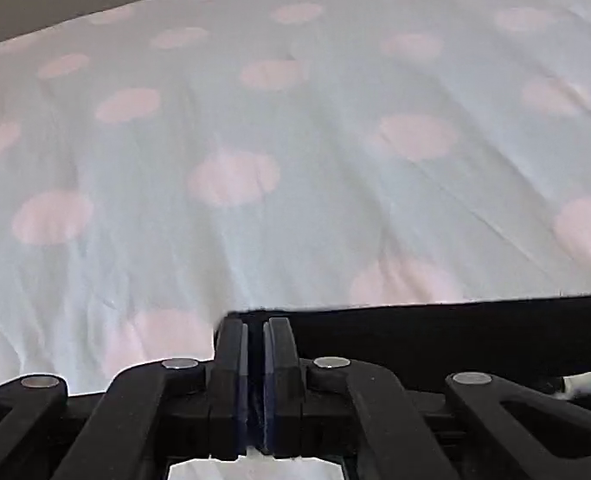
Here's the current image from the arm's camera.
viewer distance to point <229, 468> - 311 mm
est. distance point <347, 17> to point <373, 407> - 718 mm
point <373, 407> depth (from camera) - 91 mm
